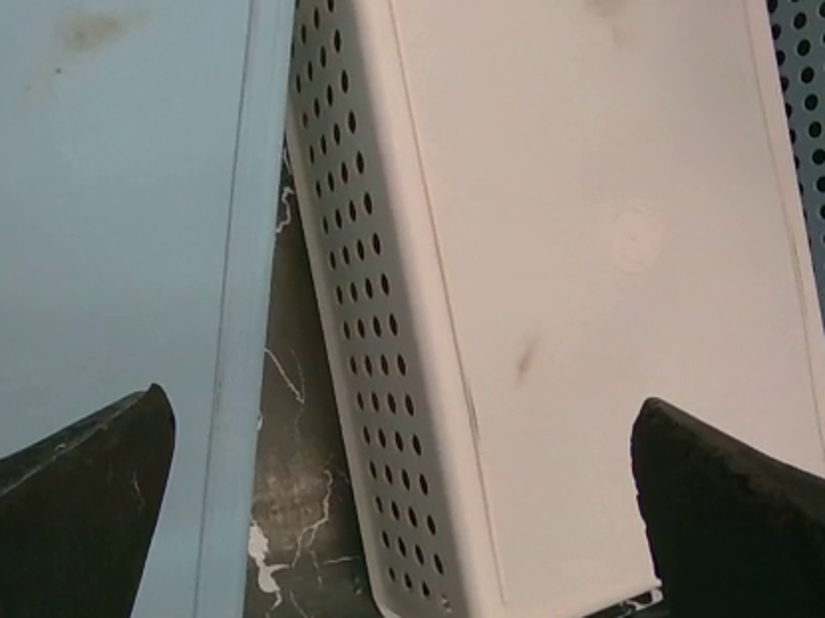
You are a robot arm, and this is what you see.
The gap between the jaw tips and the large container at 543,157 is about 0.162m.
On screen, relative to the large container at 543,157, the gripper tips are lower.
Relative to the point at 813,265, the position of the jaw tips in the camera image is lower.
